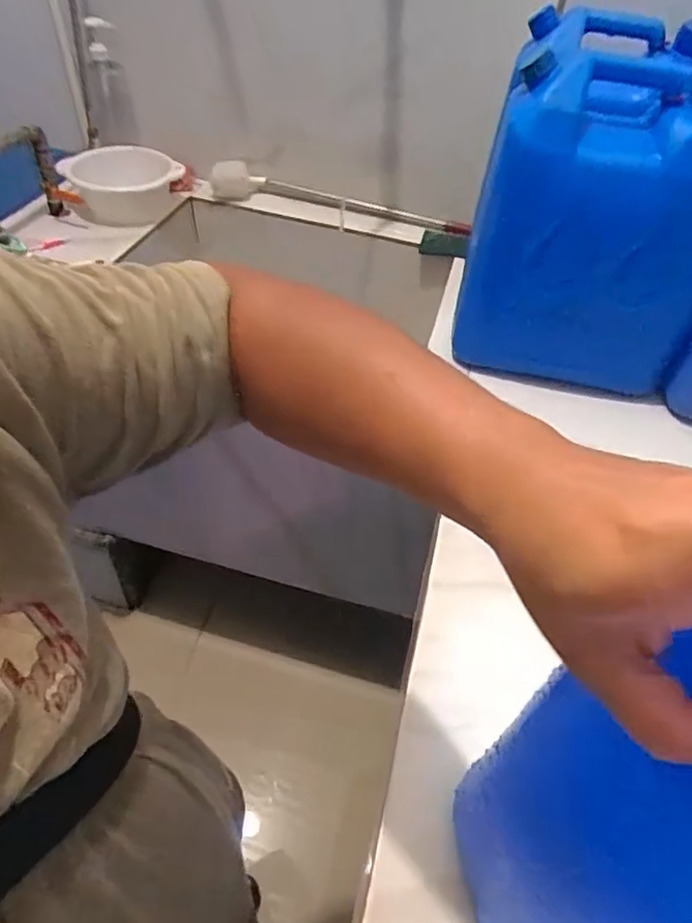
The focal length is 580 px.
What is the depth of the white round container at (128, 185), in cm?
118.4
